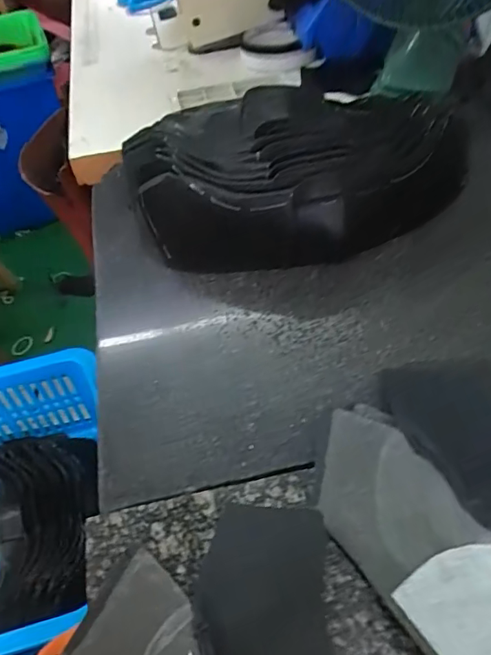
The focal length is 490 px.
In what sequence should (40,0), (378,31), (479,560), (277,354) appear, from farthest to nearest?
1. (40,0)
2. (378,31)
3. (277,354)
4. (479,560)

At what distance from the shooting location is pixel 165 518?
0.274 meters

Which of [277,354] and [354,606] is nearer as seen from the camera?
[354,606]

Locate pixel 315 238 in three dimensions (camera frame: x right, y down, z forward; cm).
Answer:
(5.2, -6.6, 36.6)

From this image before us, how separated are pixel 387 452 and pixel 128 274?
24.2cm

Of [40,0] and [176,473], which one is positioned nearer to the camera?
[176,473]

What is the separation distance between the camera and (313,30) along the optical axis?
558 millimetres

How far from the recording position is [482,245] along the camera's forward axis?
388 mm

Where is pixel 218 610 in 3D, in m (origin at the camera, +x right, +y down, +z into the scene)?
(-0.013, 0.136, 0.237)

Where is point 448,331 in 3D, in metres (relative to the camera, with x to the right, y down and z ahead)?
(0.139, 0.003, 0.339)

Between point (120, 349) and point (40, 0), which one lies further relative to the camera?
point (40, 0)

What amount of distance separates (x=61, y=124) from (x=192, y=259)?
344 mm

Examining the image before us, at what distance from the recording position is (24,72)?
1189 millimetres

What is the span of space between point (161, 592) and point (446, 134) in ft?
1.168

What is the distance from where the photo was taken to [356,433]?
27.5 centimetres

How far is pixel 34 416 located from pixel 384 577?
2.547ft

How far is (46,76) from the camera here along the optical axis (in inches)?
46.56

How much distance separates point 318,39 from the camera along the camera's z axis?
22.46 inches

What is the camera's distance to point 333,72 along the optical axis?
0.582 metres

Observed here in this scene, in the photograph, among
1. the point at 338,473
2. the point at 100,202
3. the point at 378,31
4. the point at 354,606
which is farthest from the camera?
the point at 378,31

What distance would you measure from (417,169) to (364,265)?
7.8cm

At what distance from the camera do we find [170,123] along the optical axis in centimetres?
42.9

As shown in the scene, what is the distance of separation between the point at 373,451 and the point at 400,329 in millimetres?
105
